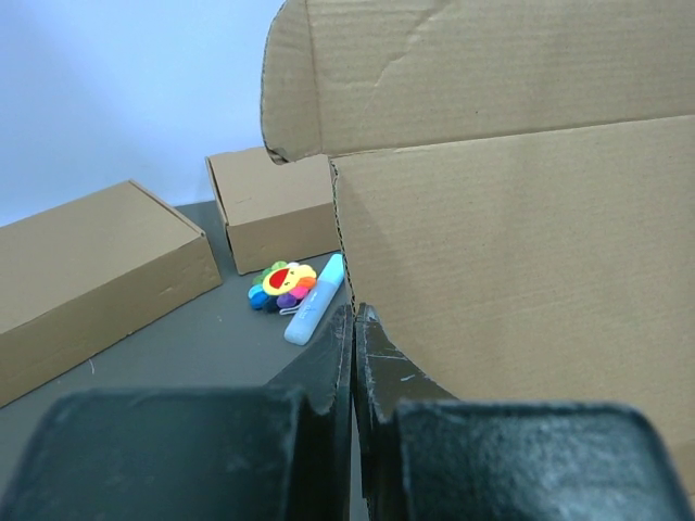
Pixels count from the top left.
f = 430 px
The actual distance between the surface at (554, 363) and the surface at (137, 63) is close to 0.55 metres.
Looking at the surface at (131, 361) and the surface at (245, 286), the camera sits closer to the surface at (131, 361).
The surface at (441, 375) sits 0.21 metres from the camera.
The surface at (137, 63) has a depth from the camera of 0.51 metres.
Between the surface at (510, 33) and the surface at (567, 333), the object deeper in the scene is the surface at (567, 333).
